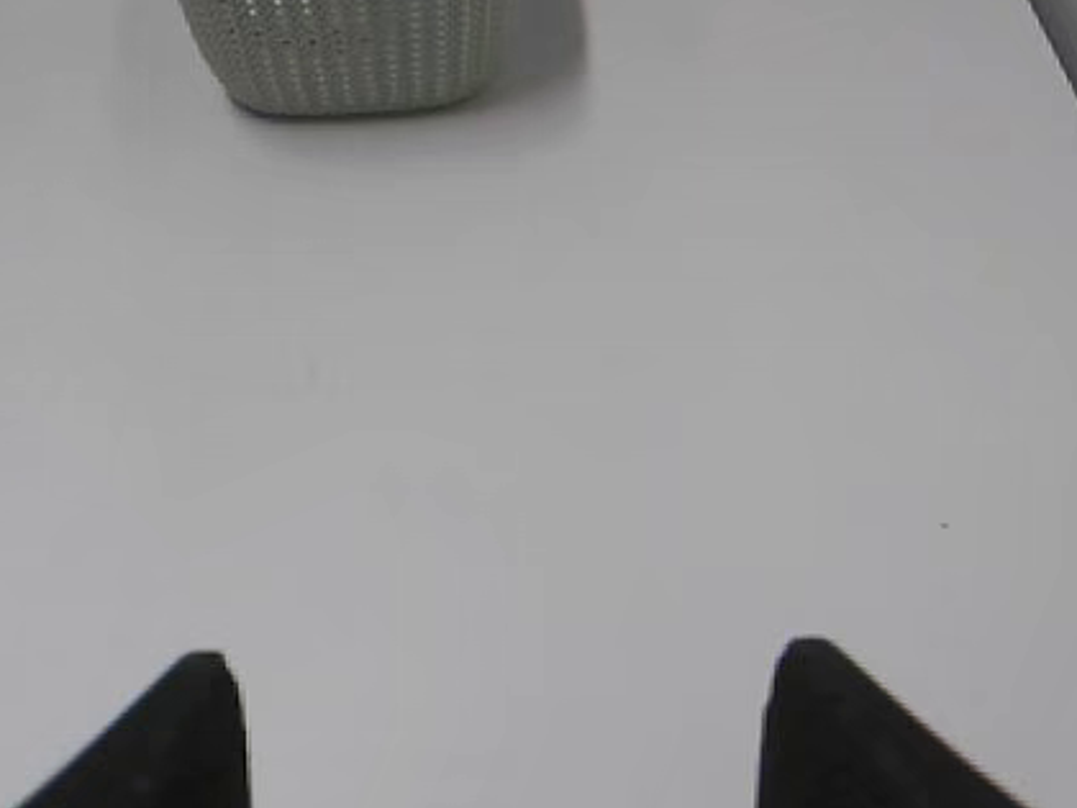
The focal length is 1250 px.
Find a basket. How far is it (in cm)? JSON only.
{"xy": [352, 8], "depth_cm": 48.8}
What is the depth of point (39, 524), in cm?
40.7
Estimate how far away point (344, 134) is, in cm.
52.7
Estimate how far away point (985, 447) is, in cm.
42.0
